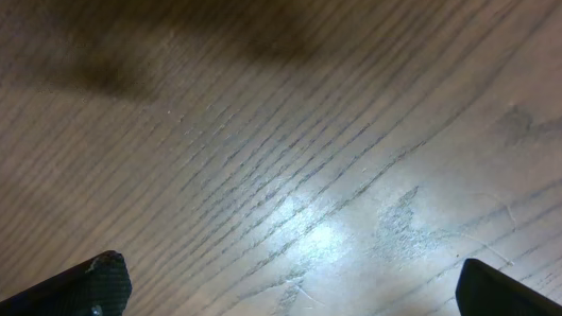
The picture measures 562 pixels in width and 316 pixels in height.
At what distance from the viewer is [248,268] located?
17.6cm

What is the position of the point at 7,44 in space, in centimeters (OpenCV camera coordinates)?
(-10.5, -4.4, 13.4)

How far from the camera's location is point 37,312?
0.065 meters

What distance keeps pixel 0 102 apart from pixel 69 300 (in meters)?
0.111

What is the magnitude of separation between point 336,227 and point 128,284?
10.0 cm

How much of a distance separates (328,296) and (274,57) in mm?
127

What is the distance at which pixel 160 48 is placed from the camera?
13.6 cm

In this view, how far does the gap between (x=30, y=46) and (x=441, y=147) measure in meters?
0.177

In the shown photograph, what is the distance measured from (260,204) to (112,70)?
0.085 meters

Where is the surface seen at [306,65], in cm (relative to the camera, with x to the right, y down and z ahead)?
(1.1, -3.8, 14.1)

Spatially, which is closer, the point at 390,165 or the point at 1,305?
the point at 1,305

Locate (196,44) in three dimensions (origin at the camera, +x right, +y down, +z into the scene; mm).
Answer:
(-33, -45, 136)

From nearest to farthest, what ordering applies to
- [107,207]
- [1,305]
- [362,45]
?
[1,305], [362,45], [107,207]

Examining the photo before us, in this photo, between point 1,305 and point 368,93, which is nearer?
point 1,305

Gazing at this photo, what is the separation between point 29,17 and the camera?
0.131 m

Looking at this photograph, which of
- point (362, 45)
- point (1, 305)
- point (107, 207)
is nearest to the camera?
point (1, 305)

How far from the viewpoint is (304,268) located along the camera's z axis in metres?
0.177

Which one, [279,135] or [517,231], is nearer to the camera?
[279,135]

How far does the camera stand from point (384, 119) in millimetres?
151

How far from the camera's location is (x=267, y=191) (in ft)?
0.527

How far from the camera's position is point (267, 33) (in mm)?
136

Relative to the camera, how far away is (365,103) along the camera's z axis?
0.485 ft
